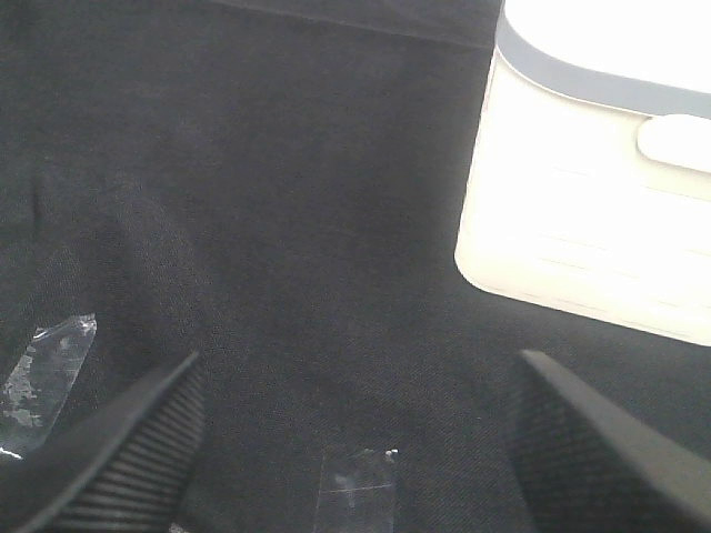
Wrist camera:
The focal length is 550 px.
Tell me the distance from the viewpoint to the white bin at pixel (589, 212). Give it in centimeters. Tell me briefly.
=> It's 32.7 centimetres away.
Compare the depth of point (193, 153) and point (627, 178). Which is farther? Tell me briefly.
=> Point (193, 153), by depth.
What's the depth to point (574, 121) (centimeters)? Tell me briefly.
=> It's about 28.4 centimetres away.
What's the distance from my viewpoint to point (540, 388) (centimeters)? Tell me briefly.
=> That's 10.3 centimetres.
How far back from the lens is point (438, 312) (centimeters)? Tell me briefly.
=> 40.2 centimetres, roughly.
Which one is more in the foreground, point (302, 137) or point (42, 488)? Tell me briefly.
=> Closer: point (42, 488)
how far is point (540, 388) from the white bin at pixel (589, 212) in real life
Give it in centimeters. Tell me briefly.
=> 25.1 centimetres
